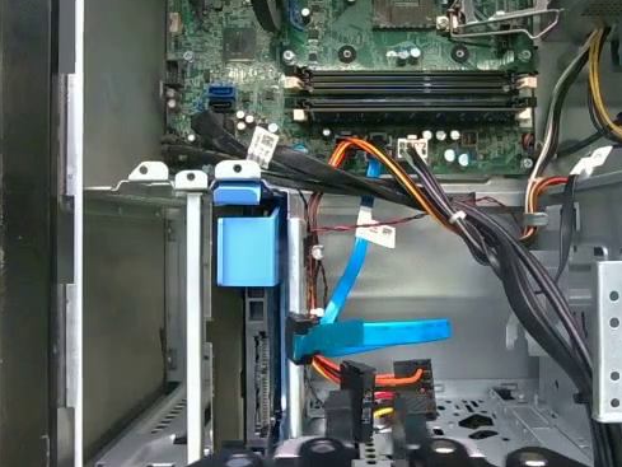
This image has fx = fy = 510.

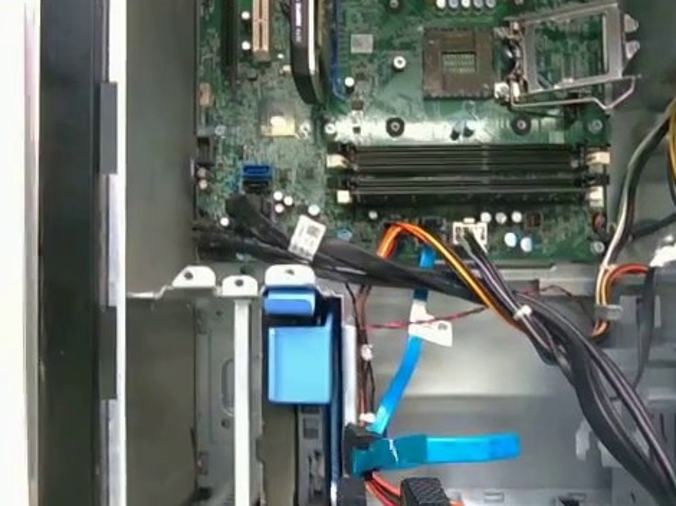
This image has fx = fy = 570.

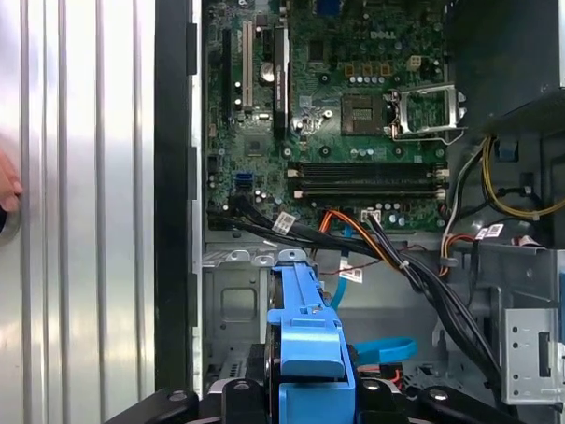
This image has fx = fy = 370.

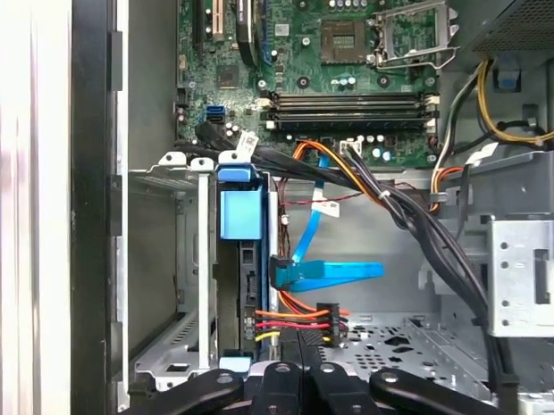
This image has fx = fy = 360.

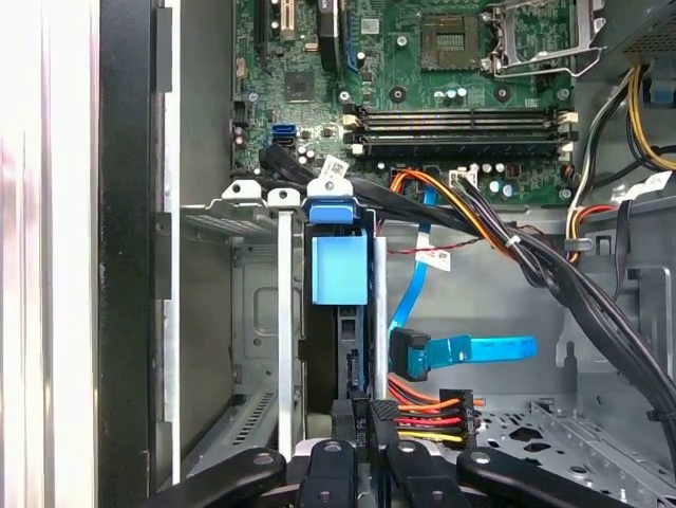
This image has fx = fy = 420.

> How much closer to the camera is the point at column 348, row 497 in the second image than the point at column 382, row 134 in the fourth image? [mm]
180 mm
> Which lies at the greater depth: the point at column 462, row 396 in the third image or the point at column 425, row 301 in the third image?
the point at column 425, row 301 in the third image
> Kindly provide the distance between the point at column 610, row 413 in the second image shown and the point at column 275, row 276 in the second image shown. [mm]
around 150 mm
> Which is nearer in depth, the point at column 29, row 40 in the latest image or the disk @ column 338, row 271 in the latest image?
the disk @ column 338, row 271 in the latest image
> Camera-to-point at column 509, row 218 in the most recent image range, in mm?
around 310 mm
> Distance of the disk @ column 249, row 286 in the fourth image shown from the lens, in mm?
around 197 mm
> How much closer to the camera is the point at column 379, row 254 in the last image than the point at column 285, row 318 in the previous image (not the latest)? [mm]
28 mm
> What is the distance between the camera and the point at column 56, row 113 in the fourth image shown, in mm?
around 363 mm
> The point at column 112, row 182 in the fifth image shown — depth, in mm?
around 148 mm
